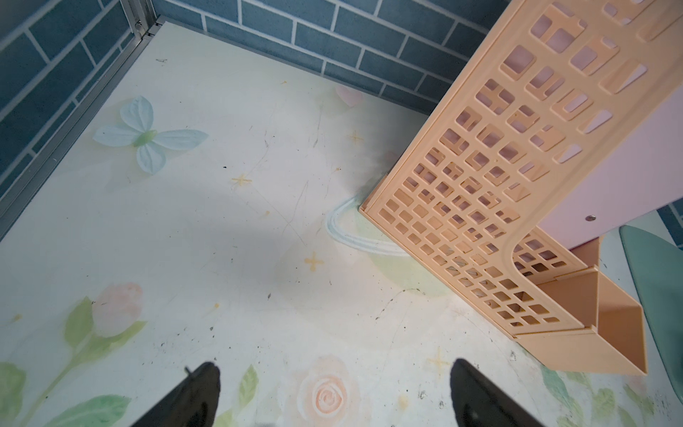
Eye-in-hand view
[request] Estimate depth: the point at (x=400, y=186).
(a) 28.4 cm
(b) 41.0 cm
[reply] (a)
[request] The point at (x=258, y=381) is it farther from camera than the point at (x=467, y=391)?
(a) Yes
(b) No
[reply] (a)
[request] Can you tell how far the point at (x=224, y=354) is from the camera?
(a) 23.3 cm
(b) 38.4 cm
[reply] (a)
